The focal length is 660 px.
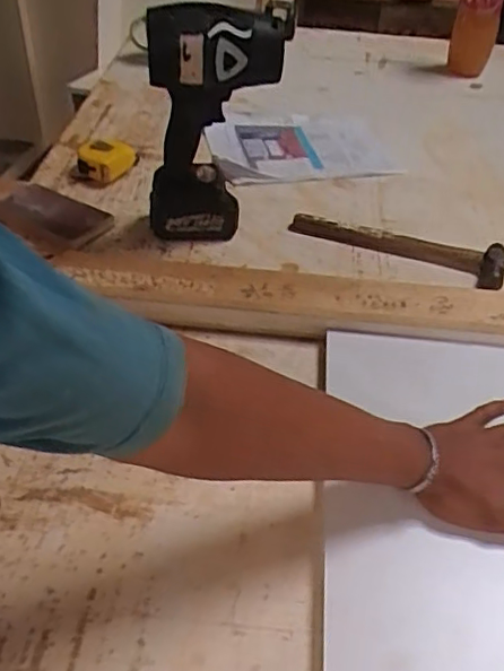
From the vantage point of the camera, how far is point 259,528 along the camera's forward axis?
1.806 feet

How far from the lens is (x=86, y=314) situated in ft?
1.039

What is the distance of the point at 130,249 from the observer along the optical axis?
0.856 metres

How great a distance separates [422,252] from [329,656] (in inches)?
22.21

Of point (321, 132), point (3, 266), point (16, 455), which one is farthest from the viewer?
point (321, 132)

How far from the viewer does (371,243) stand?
2.972 ft

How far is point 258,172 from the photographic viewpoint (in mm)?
1029

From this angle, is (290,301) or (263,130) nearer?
(290,301)

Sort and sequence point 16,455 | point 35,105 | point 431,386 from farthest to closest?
point 35,105, point 431,386, point 16,455

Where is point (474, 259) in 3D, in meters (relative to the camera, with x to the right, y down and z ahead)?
(0.281, -0.096, 0.839)

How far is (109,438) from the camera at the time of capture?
0.337 metres

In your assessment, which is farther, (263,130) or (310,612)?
(263,130)

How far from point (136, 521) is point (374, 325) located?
0.342m

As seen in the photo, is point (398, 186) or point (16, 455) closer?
point (16, 455)

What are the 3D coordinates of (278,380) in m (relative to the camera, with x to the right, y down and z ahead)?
(0.018, 0.031, 0.451)

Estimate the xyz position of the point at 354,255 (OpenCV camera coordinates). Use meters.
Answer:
(0.138, -0.107, 0.892)

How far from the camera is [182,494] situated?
0.579m

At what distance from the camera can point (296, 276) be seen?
800 millimetres

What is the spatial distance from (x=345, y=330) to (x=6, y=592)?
428 mm

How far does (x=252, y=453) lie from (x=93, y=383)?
5.71 inches

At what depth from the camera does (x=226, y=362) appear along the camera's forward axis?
1.348 feet

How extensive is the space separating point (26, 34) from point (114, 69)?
3.676 feet

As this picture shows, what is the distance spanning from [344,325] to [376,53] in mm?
932
